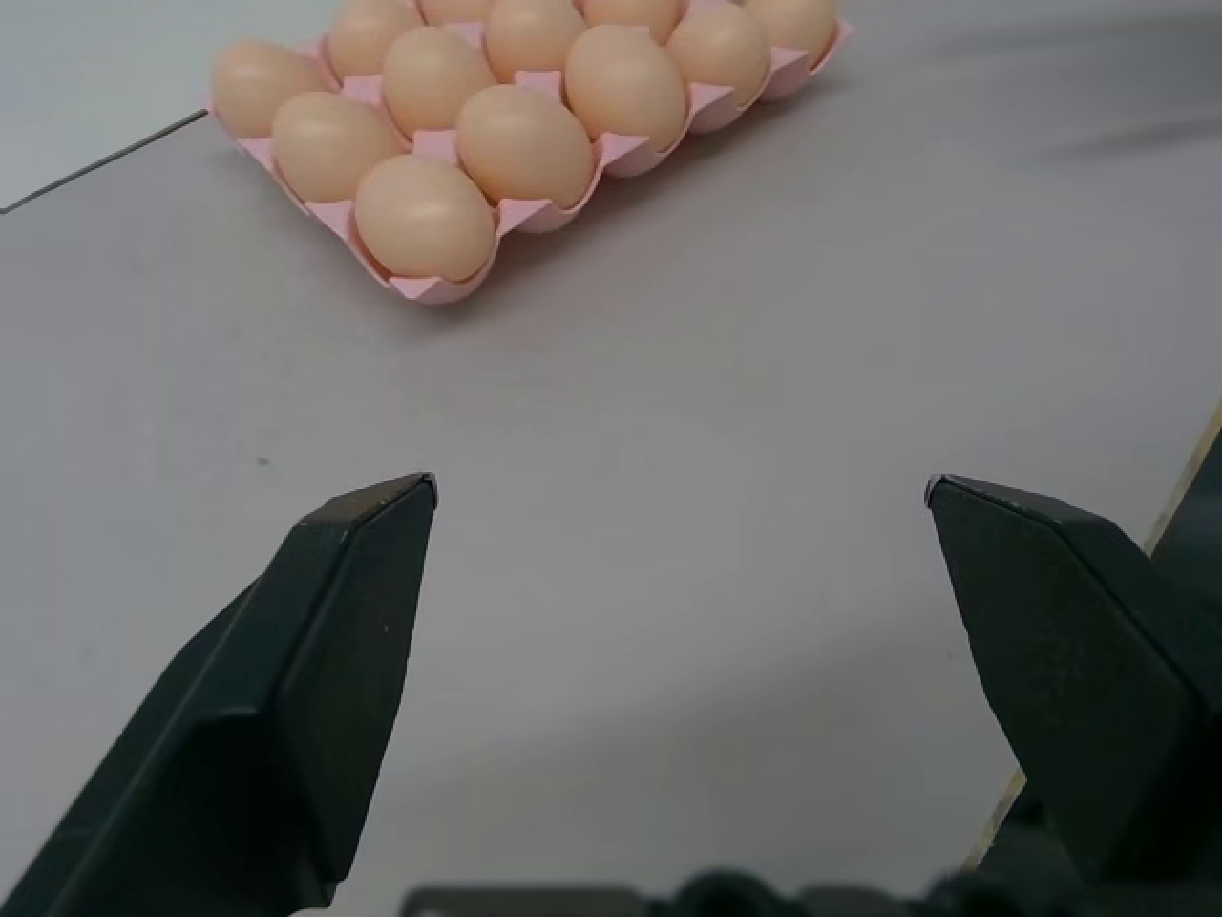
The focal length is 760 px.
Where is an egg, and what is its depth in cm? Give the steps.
Pixel: (256, 75)
Endpoints: (217, 114), (295, 52)
Apparent size = √((295 - 217)² + (114 - 52)²) = 100 px
Physical size ≈ 3.5 cm
Distance from the camera = focal length × physical size / apparent size = 760 × 3.5 / 100 = 26.6 cm
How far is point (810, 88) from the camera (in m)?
0.323
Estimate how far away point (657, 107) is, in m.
0.256
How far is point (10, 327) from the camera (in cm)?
24.8
